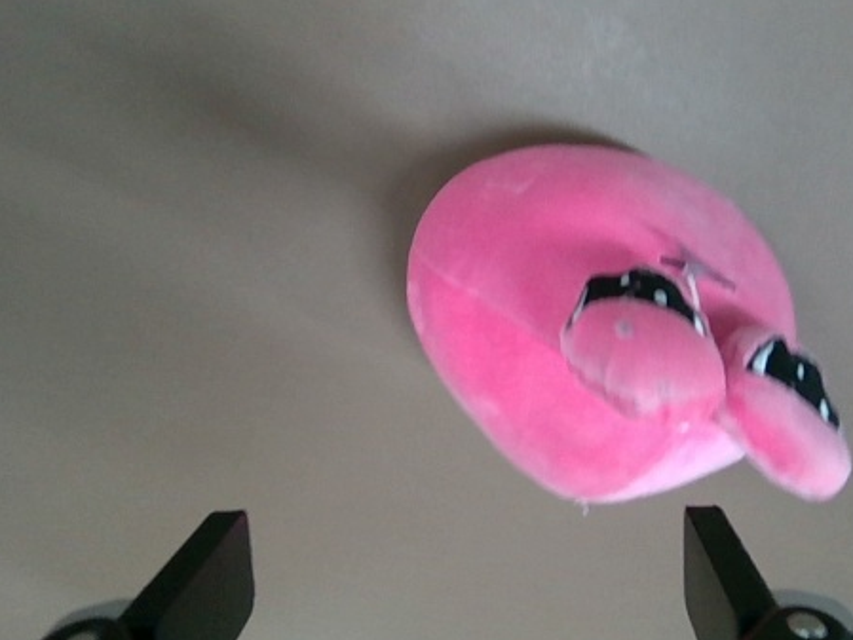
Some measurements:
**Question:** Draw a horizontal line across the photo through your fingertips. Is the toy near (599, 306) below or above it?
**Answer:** In the photo, the toy near (599, 306) is above the fingertips.

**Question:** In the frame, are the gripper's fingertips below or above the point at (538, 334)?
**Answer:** The gripper's fingertips appear below the point at (538, 334) in the frame.

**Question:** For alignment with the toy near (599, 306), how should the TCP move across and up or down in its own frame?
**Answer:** Move 37 millimetres right and 35 millimetres up.

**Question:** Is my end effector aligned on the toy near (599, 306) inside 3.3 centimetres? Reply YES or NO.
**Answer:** NO.

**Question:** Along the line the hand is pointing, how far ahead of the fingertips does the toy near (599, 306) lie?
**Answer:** 72 millimetres more.

